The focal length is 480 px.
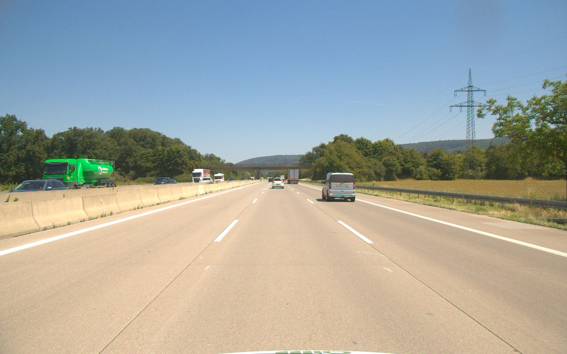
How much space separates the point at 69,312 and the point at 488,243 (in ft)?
31.3

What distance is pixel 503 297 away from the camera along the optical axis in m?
6.21

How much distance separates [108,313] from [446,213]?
18.9 metres

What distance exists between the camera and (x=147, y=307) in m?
5.59

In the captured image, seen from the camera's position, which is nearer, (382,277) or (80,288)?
(80,288)

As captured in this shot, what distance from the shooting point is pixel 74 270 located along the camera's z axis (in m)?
7.90

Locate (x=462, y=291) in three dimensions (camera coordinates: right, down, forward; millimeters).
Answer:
(2397, 1540, 6574)

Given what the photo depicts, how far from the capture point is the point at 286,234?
13.0 meters

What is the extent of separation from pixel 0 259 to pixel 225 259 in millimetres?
4161

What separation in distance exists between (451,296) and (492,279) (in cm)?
148

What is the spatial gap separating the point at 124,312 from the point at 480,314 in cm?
408

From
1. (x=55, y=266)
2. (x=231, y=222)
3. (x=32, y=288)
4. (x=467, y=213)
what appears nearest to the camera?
(x=32, y=288)

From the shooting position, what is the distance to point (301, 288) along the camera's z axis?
674 cm

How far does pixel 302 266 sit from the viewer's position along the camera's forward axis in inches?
329

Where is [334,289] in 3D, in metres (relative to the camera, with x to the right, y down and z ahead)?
(0.64, 1.52, 6.61)

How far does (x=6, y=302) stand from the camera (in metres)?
5.85

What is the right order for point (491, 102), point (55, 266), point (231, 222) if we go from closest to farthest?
point (55, 266) < point (231, 222) < point (491, 102)

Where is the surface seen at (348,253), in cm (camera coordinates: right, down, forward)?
(126, 159, 1006)

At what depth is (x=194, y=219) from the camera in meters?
17.7

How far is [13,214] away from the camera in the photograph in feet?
40.3

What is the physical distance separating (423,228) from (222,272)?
9032 mm

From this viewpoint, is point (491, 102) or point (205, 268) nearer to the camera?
point (205, 268)

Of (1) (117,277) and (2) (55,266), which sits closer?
(1) (117,277)
